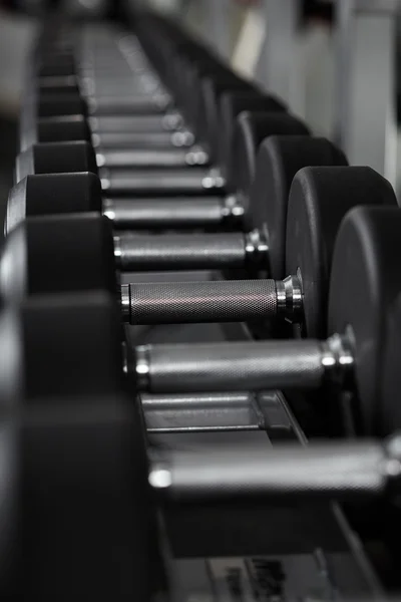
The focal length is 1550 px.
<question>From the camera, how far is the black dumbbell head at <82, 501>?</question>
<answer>Measured from the camera, the black dumbbell head at <82, 501> is 786 mm away.</answer>
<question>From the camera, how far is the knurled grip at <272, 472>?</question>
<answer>Measured from the camera, the knurled grip at <272, 472> is 906 mm away.</answer>
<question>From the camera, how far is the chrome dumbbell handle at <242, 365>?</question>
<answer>Measured from the camera, the chrome dumbbell handle at <242, 365> is 1052 mm away.</answer>
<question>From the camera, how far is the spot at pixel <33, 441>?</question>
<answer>Measured from the camera, the spot at pixel <33, 441> is 791 mm away.</answer>
